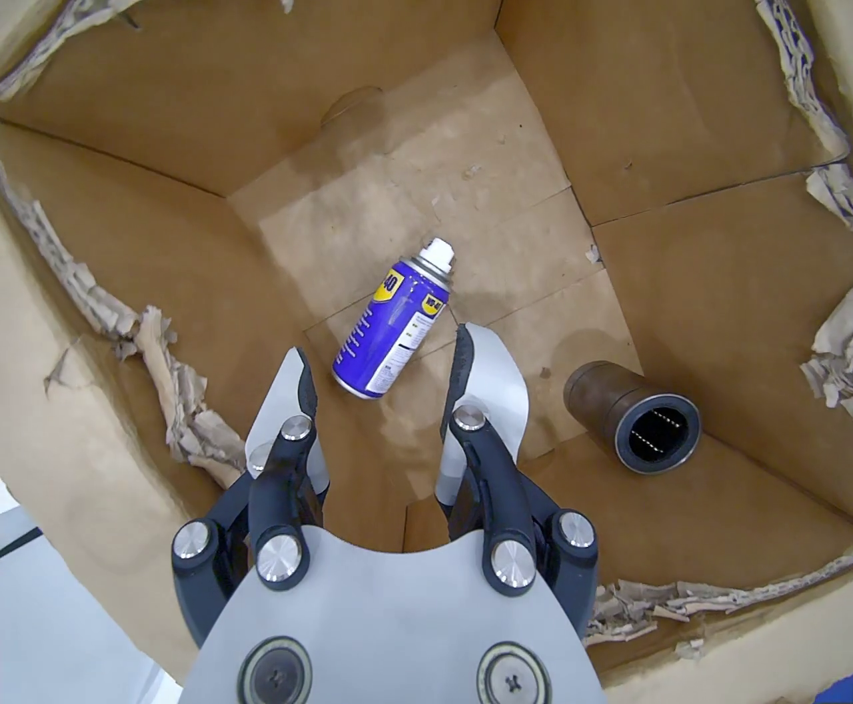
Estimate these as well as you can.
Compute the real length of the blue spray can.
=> Maybe 0.117 m.
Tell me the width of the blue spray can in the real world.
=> Around 0.043 m, I'd say.
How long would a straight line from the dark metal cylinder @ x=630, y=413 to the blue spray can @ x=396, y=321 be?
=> Estimated: 0.146 m.
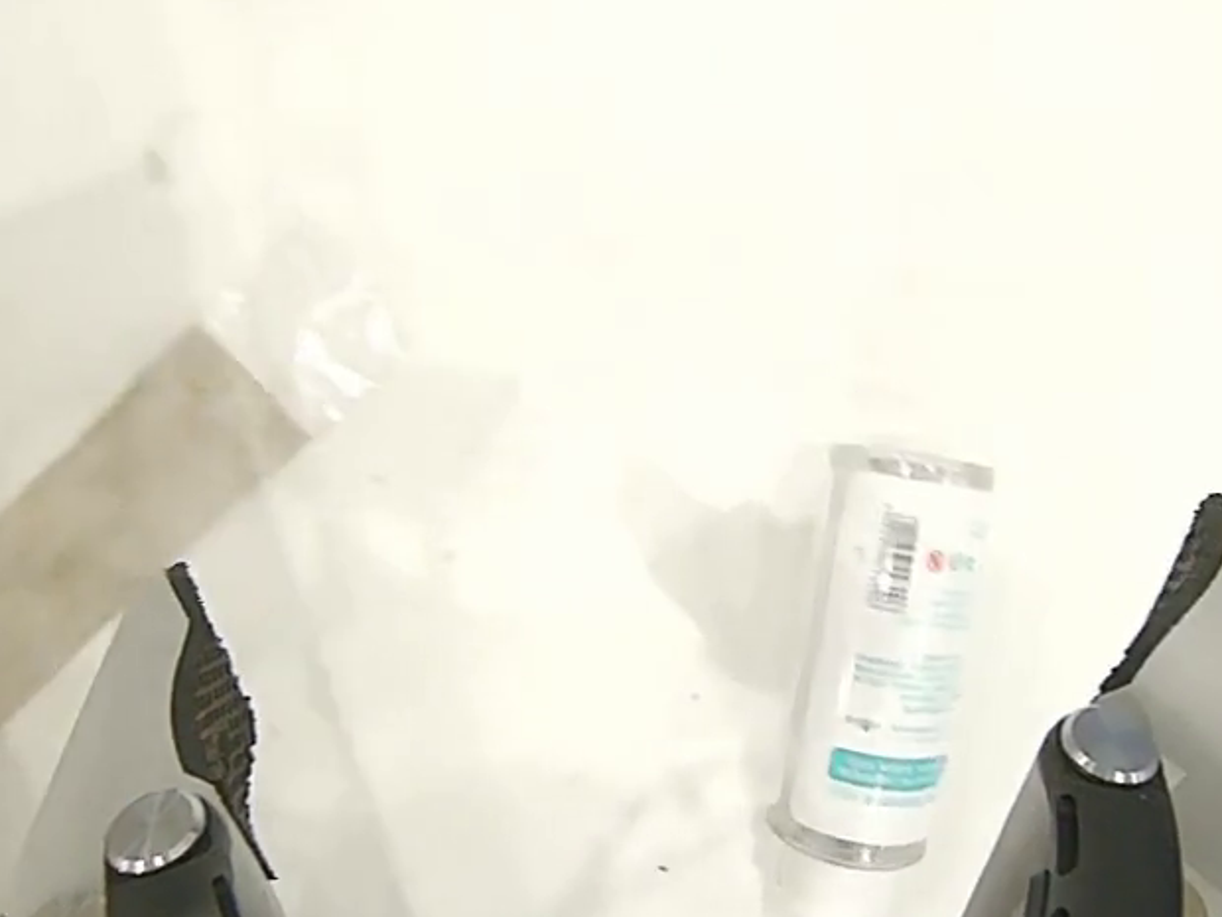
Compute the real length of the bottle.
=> Maybe 0.094 m.
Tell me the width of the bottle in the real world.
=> Around 0.036 m, I'd say.
